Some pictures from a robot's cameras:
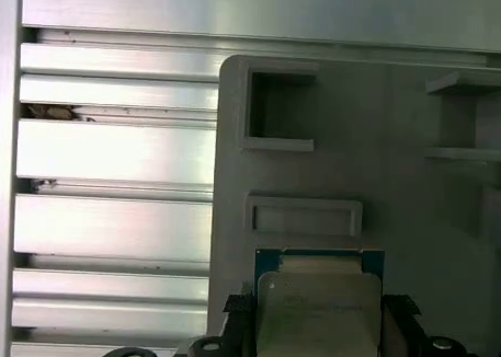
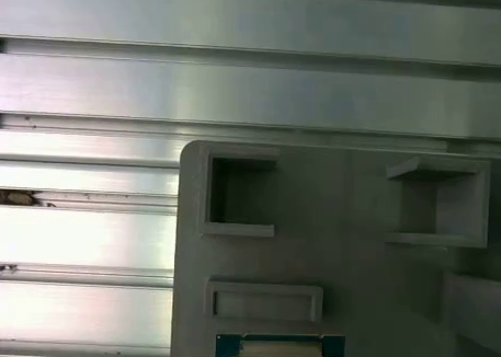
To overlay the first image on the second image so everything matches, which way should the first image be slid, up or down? down
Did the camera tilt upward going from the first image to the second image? yes
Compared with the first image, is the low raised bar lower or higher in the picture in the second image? lower
